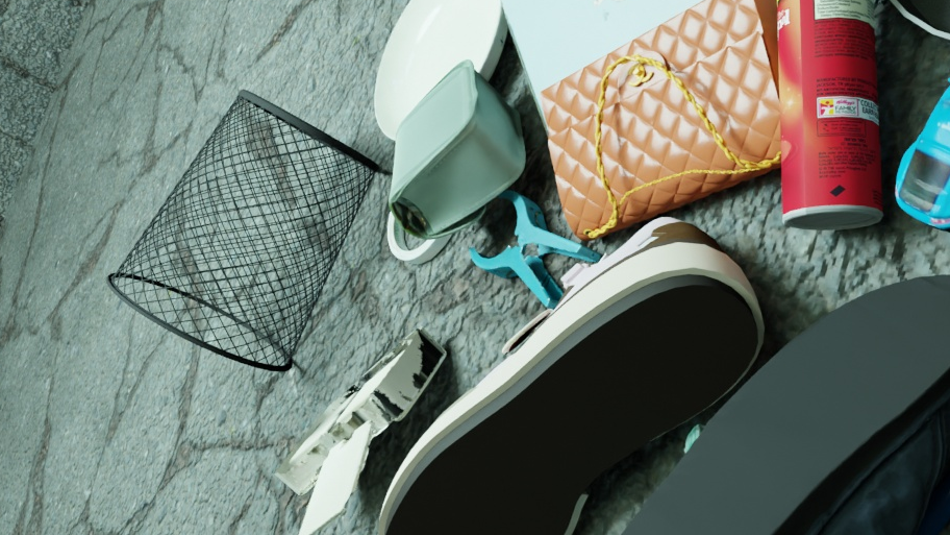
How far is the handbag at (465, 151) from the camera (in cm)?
74.7
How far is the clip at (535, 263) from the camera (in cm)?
69.5
